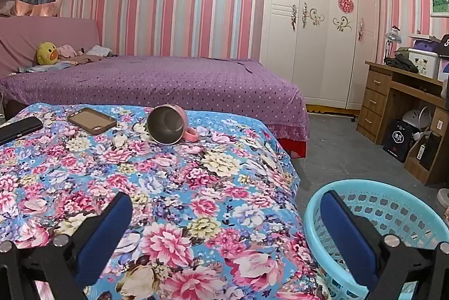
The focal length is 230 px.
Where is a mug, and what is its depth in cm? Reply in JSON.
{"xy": [167, 125], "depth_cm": 45.2}
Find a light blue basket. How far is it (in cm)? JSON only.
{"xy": [403, 216], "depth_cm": 28.8}
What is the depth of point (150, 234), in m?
0.228
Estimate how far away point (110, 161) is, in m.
0.359
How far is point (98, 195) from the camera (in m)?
0.271
